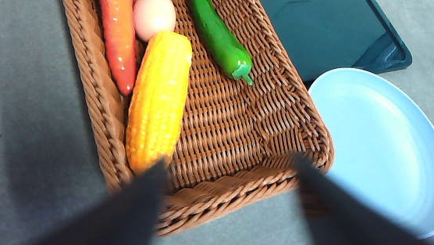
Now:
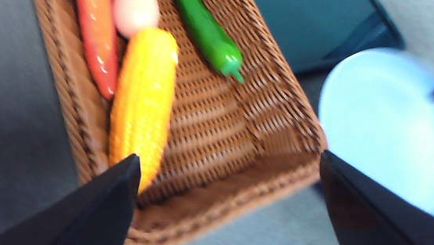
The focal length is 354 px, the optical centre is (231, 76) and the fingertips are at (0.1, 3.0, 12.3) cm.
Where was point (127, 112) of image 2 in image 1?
[144, 105]
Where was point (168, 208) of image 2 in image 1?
[180, 197]
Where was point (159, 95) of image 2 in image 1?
[174, 90]
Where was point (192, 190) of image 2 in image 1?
[202, 183]
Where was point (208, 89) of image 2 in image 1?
[219, 91]
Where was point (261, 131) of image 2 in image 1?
[269, 132]
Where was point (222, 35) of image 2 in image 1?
[234, 41]
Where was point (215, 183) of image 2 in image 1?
[223, 178]
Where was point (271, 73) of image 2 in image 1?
[279, 78]
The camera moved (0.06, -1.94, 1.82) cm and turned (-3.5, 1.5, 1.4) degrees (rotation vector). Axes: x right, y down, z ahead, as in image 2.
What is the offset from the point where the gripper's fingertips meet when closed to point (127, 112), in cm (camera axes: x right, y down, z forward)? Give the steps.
Match in image 1: (144, 105)
Lens distortion: small
Without the rotation = (144, 105) rotated by (3.5, -1.5, -1.4) degrees = (135, 86)
Shift in y = 86 - 112 = -26 px
Pixels from centre = 86 - 76 = 10 px
Depth = (focal length · move down - pixels from centre · move ahead) / shift = (354 · (-1.94) - 10 · 1.82) / (-26) = (-686.76 - 18.2) / (-26) = -704.96 / (-26) = 27.1 cm
Right of the camera = (x - centre x) · depth / focal length = (127 - 231) · 27.1 / 354 = -8.0 cm
Down from the camera = (y - centre y) · depth / focal length = (112 - 76) · 27.1 / 354 = 2.8 cm
From the fingertips = (right, down, depth) - fingertips = (-8.0, 2.8, 27.1) - (0.1, 3.0, 12.3) = (-8.1, -0.2, 14.8) cm
Would the fingertips close on that exact spot? no
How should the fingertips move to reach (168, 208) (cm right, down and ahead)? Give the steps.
Match in image 1: (180, 197)
Lens distortion: small
Without the rotation = (180, 197) rotated by (3.5, -1.5, -1.4) degrees = (174, 175)
Shift in y = 175 - 208 = -33 px
Pixels from centre = 175 - 76 = 99 px
Depth = (focal length · move down - pixels from centre · move ahead) / shift = (354 · (-1.94) - 99 · 1.82) / (-33) = (-686.76 - 180.18) / (-33) = -866.94 / (-33) = 26.3 cm
Right of the camera = (x - centre x) · depth / focal length = (168 - 231) · 26.3 / 354 = -4.7 cm
Down from the camera = (y - centre y) · depth / focal length = (208 - 76) · 26.3 / 354 = 9.8 cm
From the fingertips = (right, down, depth) - fingertips = (-4.7, 9.8, 26.3) - (0.1, 3.0, 12.3) = (-4.8, 6.8, 14.0) cm
Would the fingertips close on that exact spot? no
